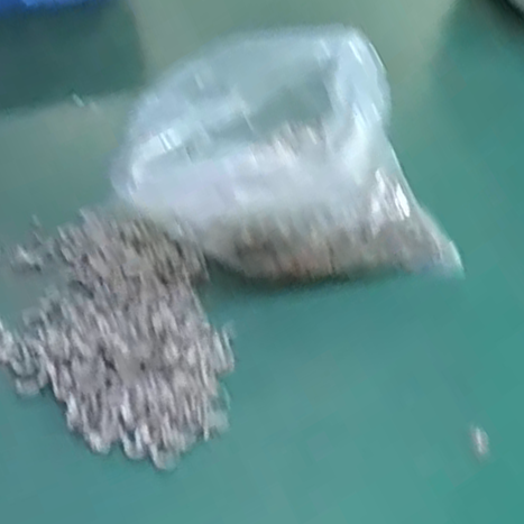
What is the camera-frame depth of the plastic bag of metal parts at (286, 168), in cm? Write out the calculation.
Edges: (131, 113), (460, 270)
True size parallel to the image plane ≈ 20.8 cm
Size in the image = √((460 − 131)² + (270 − 113)²) = 365 px
Focal length ≈ 840 px
Distance from the camera = focal length × true size ÷ size in the image = 840 × 20.8 ÷ 365 = 47.9 cm
